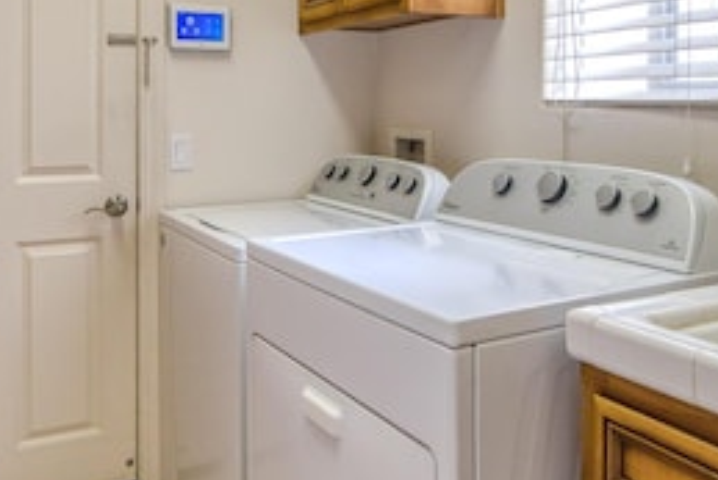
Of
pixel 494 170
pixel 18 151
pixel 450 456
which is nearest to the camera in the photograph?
pixel 450 456

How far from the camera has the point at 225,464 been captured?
1910mm

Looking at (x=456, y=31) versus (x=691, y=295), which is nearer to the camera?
(x=691, y=295)

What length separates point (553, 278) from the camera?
4.45 ft

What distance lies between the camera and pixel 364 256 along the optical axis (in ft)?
5.07

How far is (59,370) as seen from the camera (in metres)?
2.42

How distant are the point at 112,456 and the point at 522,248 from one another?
157cm

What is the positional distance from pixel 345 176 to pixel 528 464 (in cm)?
144

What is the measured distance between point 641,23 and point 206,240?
1143mm

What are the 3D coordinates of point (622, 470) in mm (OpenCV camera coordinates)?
(348, 299, 1068)

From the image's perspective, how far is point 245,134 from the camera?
2.57 metres

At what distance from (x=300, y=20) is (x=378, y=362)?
1.66 metres

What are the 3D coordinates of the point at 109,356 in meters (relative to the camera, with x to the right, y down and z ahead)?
(-0.78, 0.35, 2.48)

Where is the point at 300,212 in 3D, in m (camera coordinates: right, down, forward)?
(-0.17, -0.09, 2.33)

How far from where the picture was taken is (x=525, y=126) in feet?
6.62

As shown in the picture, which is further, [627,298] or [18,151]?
[18,151]

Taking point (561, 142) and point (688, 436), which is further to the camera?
point (561, 142)

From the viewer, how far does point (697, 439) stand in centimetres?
95

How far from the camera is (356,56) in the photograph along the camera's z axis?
2.70m

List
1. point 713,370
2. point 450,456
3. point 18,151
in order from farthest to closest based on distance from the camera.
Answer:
point 18,151 → point 450,456 → point 713,370

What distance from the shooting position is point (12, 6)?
2203 millimetres

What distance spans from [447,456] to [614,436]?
0.22m

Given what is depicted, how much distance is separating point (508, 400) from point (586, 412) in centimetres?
11
